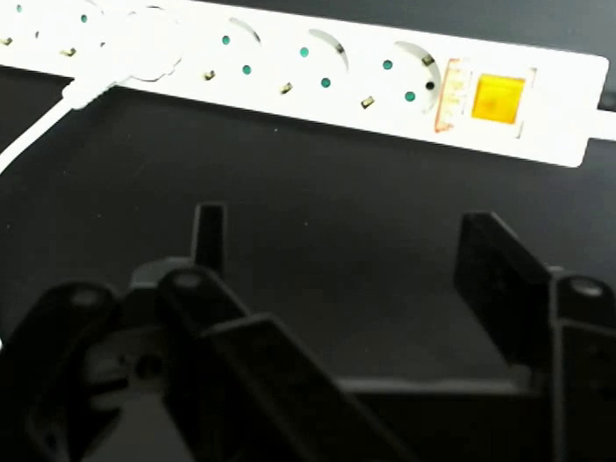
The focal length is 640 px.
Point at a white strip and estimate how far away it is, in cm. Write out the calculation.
Position in the image: (554, 109)
Endpoints: (274, 114), (291, 14)
Apparent span = sqrt((291 - 274)^2 + (114 - 14)^2) = 101 px
Physical span ≈ 5.0 cm
Depth = focal length * physical span / apparent span = 640 * 5.0 / 101 = 31.7 cm
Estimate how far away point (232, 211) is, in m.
0.382
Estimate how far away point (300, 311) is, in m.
0.382
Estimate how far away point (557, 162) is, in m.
0.292
